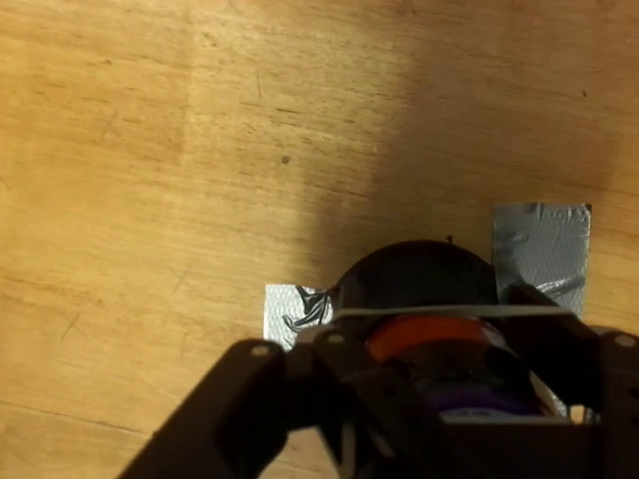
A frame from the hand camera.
The distance from the camera to the spot at [476, 101] comes out to 23.2 centimeters.
The distance from the camera to the spot at [322, 247] comes out to 24.9 centimeters.
The image puts the spot at [560, 191] at a depth of 23.5 centimeters.
Measured point to point, the spot at [56, 175] and the spot at [476, 101] are 21.1 centimeters apart.
Of the spot at [174, 255] and the spot at [225, 392], the one nearer the lens is the spot at [225, 392].
Of the two, the spot at [627, 354] and the spot at [56, 175], the farther is the spot at [56, 175].
